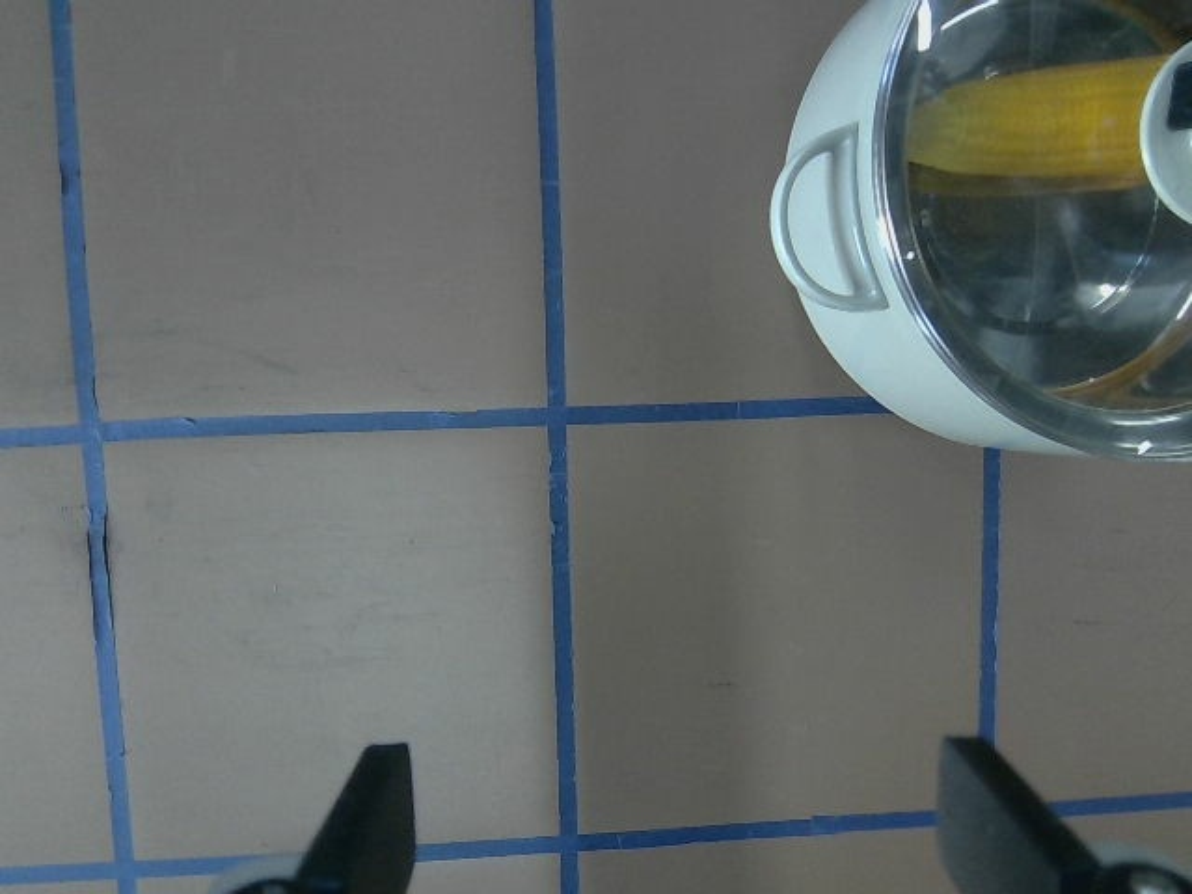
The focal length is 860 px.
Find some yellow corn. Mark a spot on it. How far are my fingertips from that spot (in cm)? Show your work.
Where the fingertips would meet: at (667, 759), depth ≈ 16.0 cm
Yellow corn: at (1062, 121), depth ≈ 37.1 cm
Ahead = object depth - fingertip depth = 37.1 - 16.0 = 21.1 cm
Right of the fingertips ≈ 18.6 cm
Down from the fingertips ≈ -19.8 cm
Total distance = √(ahead² + right² + down²) = √(21.1² + 18.6² + (-19.8)²) = 34.4 cm
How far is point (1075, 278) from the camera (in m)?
0.426
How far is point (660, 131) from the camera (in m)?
0.449
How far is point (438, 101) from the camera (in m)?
0.440
